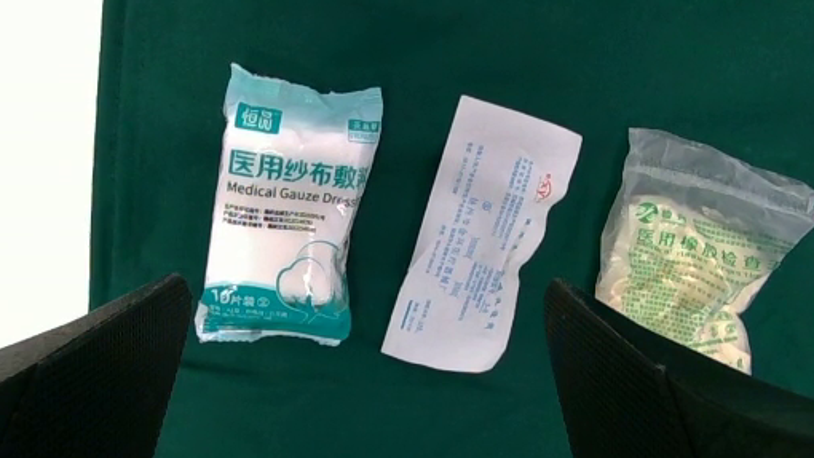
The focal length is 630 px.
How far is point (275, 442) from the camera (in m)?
0.276
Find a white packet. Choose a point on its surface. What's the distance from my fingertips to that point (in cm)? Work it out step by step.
Where the fingertips would meet: pixel (363, 289), depth ~ 14.9 cm
White packet: pixel (506, 169), depth ~ 24.8 cm
Ahead = object depth - fingertip depth = 24.8 - 14.9 = 9.9 cm
Right of the fingertips ~ 5.3 cm
Down from the fingertips ~ -3.5 cm
Distance = sqrt(ahead**2 + right**2 + down**2) = sqrt(9.9**2 + 5.3**2 + (-3.5)**2) = 11.8 cm
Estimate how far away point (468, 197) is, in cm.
25.2
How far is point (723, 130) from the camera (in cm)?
26.8
